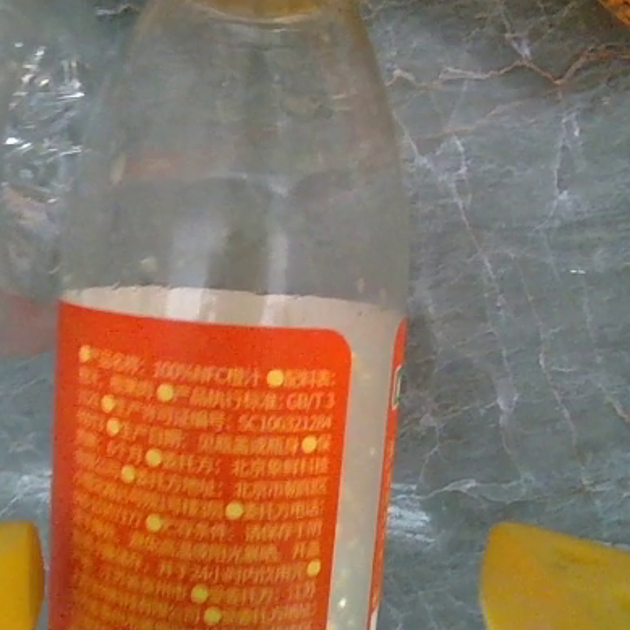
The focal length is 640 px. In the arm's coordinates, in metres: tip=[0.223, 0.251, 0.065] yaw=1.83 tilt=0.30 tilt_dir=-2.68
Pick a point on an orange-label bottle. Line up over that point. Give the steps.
Orange-label bottle: at (224, 418)
Spot straight below the gripper: (263, 551)
Gap right in the image: about -0.004 m
Gap up in the image: about 0.023 m
Image right, in the arm's axes = (cos(yaw), sin(yaw)) = (cos(1.83), sin(1.83)) = (-0.256, 0.967)
Image up, in the arm's axes = (-sin(yaw), cos(yaw)) = (-0.967, -0.256)
Move = gap right * image right + gap up * image up = -0.004 * (-0.256, 0.967) + 0.023 * (-0.967, -0.256) = (-0.021, -0.010) m
Goal = tip + move = (0.223, 0.251) + (-0.021, -0.010) = (0.202, 0.241) m
Distance to move = sqrt((-0.021)^2 + (-0.010)^2) = 0.023 m
Lined up before the move (within 0.02 m)? 0.023 >= 0.02, so no
